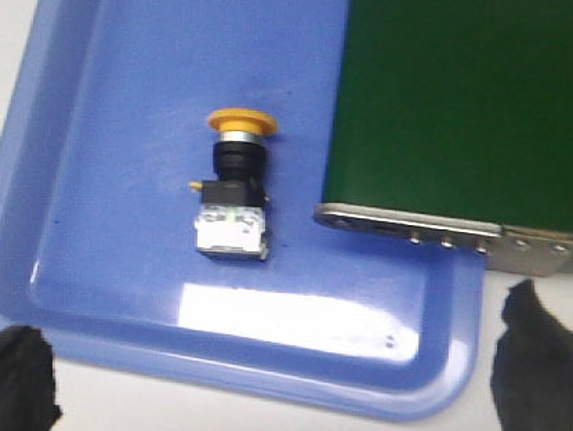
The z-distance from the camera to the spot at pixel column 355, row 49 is 32.2 centimeters.
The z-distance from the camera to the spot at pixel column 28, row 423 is 10.0 centimeters.
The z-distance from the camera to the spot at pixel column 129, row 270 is 37.1 centimeters.
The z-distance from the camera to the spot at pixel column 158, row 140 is 39.2 centimeters.
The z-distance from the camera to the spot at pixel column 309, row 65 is 39.4 centimeters.
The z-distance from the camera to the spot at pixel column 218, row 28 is 40.9 centimeters.
